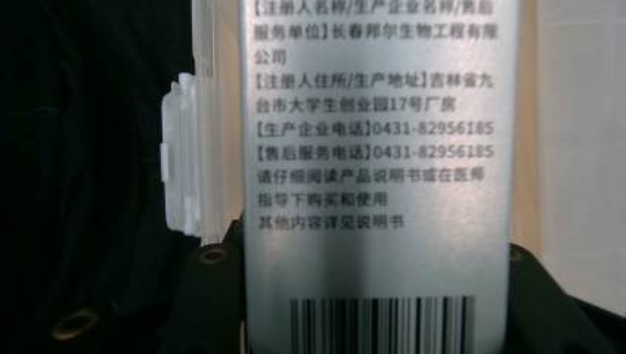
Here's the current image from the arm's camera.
camera depth of the silver pack seen at (x=377, y=148) ... 58 millimeters
farther from viewpoint the spot at (x=479, y=280) vs the spot at (x=52, y=37) ... the spot at (x=52, y=37)
the spot at (x=440, y=286) depth value ... 61 millimeters
estimated depth of the spot at (x=115, y=96) ... 265 millimeters
distance from the silver pack seen at (x=377, y=148) to the spot at (x=479, y=280) ... 32 millimeters
farther from camera (the spot at (x=486, y=292) vs the spot at (x=33, y=47)) ... the spot at (x=33, y=47)
